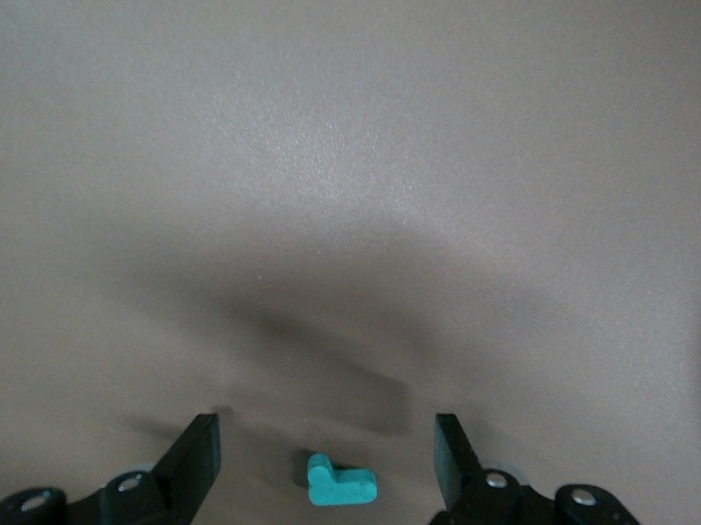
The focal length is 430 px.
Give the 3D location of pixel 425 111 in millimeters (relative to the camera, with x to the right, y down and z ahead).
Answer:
(26, -56, 152)

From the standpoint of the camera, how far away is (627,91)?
155 mm

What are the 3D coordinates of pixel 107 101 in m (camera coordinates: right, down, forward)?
(-0.086, -0.058, 0.146)

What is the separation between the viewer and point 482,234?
6.20 inches

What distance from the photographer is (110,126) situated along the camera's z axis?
147 mm

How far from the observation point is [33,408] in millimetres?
156

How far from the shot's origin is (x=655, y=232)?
16.1cm

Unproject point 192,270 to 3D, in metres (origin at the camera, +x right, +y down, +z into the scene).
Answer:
(-0.059, 0.001, 0.154)

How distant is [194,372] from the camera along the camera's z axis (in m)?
0.157

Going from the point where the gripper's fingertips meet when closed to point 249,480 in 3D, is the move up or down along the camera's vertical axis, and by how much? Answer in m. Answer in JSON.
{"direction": "down", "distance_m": 0.020}

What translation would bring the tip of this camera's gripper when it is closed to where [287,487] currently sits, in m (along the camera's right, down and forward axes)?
(-0.015, 0.023, 0.000)

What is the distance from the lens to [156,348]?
0.511 ft

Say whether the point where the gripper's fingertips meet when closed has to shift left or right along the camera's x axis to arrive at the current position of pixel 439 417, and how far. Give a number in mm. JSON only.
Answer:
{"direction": "right", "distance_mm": 40}

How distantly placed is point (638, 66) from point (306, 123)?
123 mm

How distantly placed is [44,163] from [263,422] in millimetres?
122

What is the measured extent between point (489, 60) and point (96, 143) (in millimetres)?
142

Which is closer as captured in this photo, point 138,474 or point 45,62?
point 138,474

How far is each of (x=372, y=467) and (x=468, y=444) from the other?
5.2cm

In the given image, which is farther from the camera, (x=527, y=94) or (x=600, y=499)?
(x=527, y=94)

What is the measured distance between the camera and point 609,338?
164 millimetres

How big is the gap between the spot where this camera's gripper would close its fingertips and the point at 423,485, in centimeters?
4.5

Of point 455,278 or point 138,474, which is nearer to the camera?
point 138,474

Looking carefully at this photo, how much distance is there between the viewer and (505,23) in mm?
150

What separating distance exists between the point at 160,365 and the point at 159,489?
0.058 m

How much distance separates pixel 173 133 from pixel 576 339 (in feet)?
0.551
